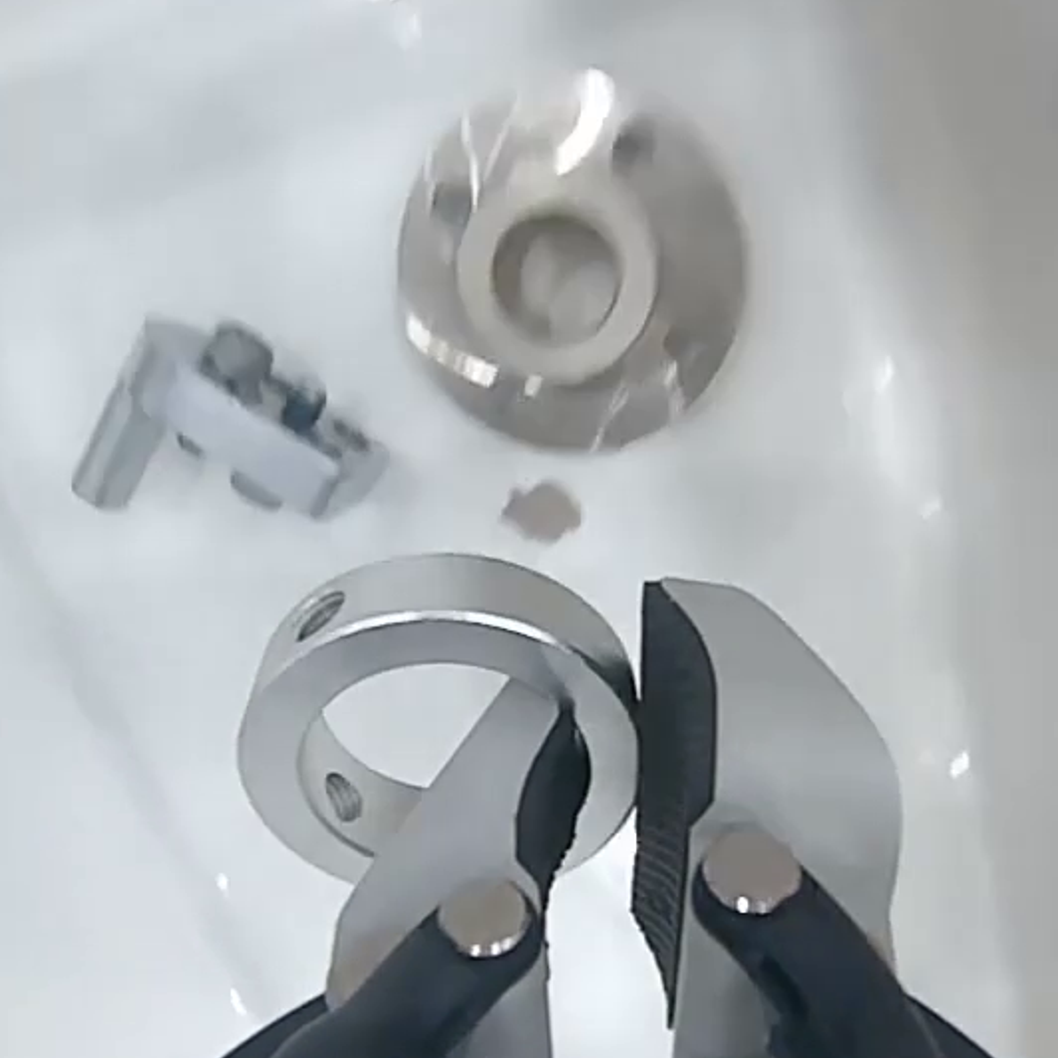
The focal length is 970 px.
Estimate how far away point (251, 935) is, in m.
0.23
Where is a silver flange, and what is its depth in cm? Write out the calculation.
Location: (573, 241)
Endpoints: (422, 169), (720, 360)
Size in pixels = sqrt((720 - 422)^2 + (360 - 169)^2) = 354 px
Actual size ≈ 6.3 cm
Distance from the camera = focal length * actual size / size in pixels = 970 * 6.3 / 354 = 17.3 cm
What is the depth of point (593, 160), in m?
0.17
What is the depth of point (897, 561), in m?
0.19
